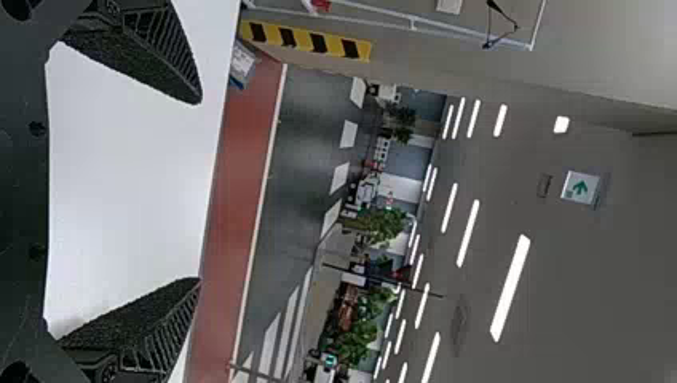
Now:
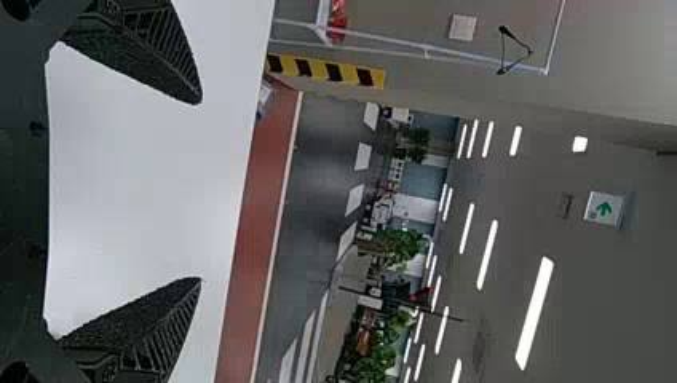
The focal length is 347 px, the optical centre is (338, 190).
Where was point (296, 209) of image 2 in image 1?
[279, 185]
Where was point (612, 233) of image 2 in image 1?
[587, 212]
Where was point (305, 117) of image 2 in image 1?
[290, 91]
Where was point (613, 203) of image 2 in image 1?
[589, 182]
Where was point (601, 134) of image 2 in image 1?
[583, 115]
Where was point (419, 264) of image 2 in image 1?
[402, 242]
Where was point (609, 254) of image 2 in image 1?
[583, 232]
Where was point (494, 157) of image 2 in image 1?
[478, 137]
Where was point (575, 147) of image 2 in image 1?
[557, 128]
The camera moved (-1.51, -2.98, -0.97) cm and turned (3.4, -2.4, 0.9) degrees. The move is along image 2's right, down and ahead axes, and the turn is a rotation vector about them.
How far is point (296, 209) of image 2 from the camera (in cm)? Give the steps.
Match in image 1: (279, 185)
Lens distortion: small
With the camera's turn undone = (279, 185) rotated by (-3.4, 2.4, -0.9) degrees = (294, 206)
Shift in y = 206 - 209 = -3 px, too small to triangulate
Estimated depth ≈ 377.3 cm
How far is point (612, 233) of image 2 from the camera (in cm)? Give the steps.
Match in image 1: (587, 212)
Lens distortion: small
With the camera's turn undone = (587, 212) rotated by (-3.4, 2.4, -0.9) degrees = (612, 230)
Shift in y = 230 - 233 = -3 px, too small to triangulate
Estimated depth ≈ 271.6 cm
